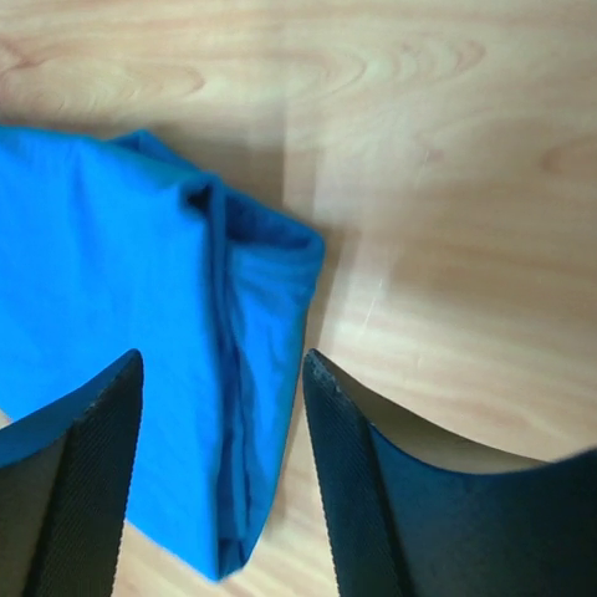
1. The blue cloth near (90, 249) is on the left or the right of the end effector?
Left
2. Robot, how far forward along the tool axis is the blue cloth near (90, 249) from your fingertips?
79 millimeters
